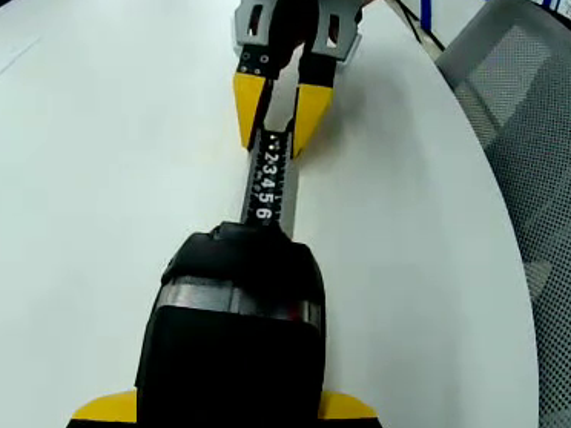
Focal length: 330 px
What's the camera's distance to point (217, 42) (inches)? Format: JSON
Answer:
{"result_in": 12.5}
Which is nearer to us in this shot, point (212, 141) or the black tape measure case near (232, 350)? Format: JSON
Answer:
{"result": "black tape measure case near (232, 350)"}
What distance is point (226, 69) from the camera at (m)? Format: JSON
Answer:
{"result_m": 0.279}
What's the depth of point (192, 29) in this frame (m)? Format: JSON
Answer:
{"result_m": 0.337}
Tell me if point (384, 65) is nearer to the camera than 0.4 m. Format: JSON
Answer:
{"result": true}
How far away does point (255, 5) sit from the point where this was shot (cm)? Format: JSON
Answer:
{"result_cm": 19.6}
